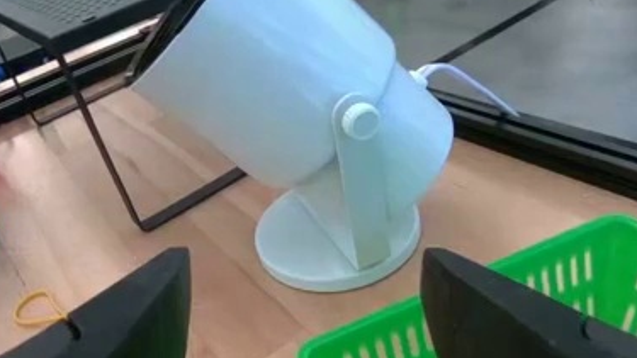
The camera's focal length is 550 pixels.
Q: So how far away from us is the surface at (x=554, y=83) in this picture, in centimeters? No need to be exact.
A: Approximately 206 cm
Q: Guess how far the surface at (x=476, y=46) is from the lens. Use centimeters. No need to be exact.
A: Approximately 242 cm
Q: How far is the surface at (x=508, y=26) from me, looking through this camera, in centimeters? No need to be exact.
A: Approximately 254 cm
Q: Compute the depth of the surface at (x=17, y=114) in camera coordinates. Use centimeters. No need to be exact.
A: Approximately 65 cm
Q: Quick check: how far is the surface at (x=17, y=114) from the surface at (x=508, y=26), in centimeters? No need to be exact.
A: Approximately 232 cm
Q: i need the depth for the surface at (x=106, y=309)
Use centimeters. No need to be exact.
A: Approximately 7 cm
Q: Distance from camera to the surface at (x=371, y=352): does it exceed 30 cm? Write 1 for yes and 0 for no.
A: 0
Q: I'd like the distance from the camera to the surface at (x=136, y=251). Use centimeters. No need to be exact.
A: Approximately 38 cm
